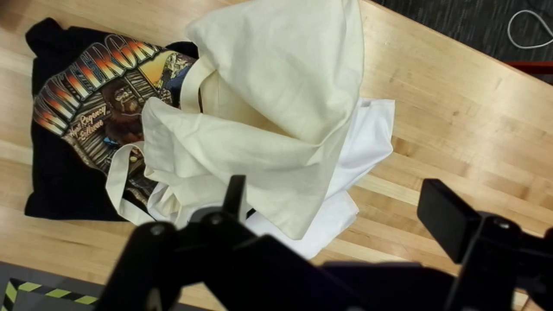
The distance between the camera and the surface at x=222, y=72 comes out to 38.1 centimetres.
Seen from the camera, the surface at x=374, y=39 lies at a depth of 49.4 centimetres.
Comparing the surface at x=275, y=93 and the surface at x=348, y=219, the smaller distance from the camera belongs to the surface at x=275, y=93.
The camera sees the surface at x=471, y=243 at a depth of 9.7 centimetres.
